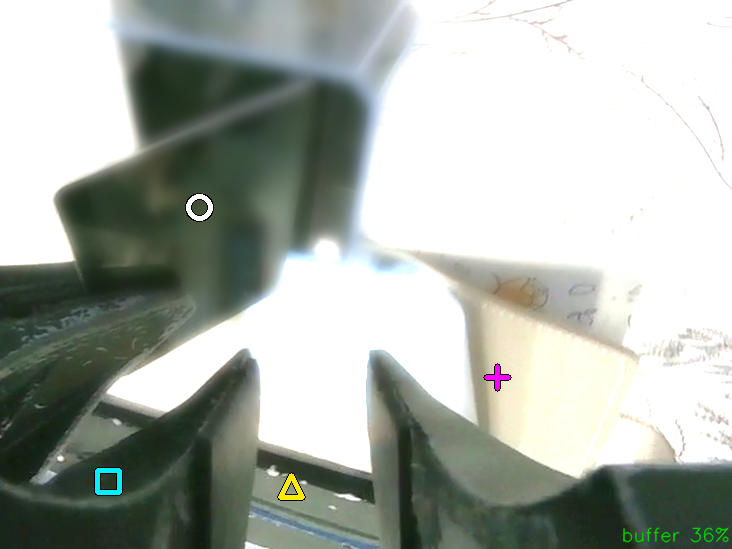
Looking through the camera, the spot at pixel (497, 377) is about 8.7 inches away.
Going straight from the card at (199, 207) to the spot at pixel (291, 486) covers 10.9 inches.
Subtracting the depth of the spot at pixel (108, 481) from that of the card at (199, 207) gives 2.9 inches.
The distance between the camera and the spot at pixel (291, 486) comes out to 14.8 inches.
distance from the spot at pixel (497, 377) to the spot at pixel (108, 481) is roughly 6.8 inches
